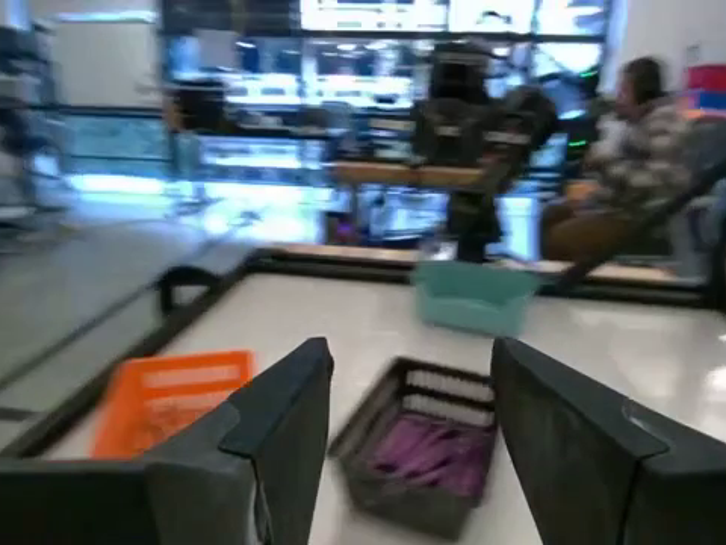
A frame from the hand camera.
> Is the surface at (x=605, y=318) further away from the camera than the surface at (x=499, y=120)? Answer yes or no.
Yes
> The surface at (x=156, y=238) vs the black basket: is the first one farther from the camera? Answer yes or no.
Yes
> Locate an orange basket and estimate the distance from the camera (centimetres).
(x=168, y=397), 45.9 centimetres
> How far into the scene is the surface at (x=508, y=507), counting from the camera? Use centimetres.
Roughly 37.6 centimetres from the viewpoint.
